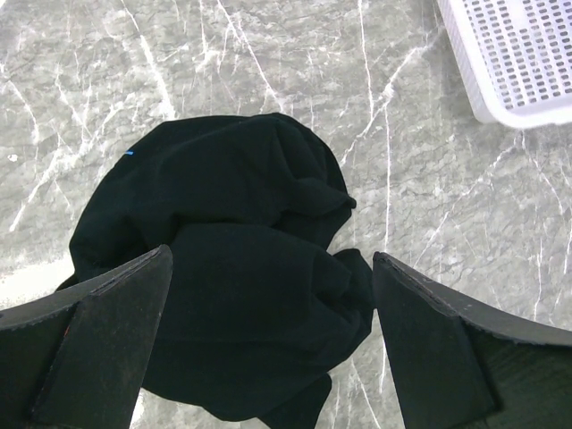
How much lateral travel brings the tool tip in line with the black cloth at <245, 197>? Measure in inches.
Maybe 1.1 inches to the left.
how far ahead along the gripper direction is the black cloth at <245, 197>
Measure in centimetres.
Estimated 10.9 centimetres.
